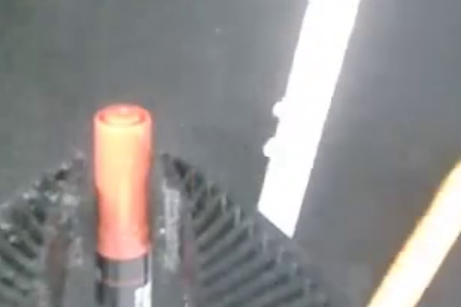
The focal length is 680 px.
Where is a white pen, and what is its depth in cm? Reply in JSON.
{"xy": [322, 52], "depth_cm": 21.2}
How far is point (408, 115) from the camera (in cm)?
22.1
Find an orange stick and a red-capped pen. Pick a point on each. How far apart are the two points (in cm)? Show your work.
Orange stick: at (434, 239), depth ≈ 22.5 cm
Red-capped pen: at (123, 164), depth ≈ 12.5 cm
Difference across the image ≈ 10.3 cm
Depth difference = 22.5 - 12.5 = 10.0 cm
Distance = sqrt(difference across the image^2 + depth difference^2) = sqrt(10.3^2 + 10.0^2) = 14.4 cm
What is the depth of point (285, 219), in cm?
21.8
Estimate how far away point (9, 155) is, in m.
0.200
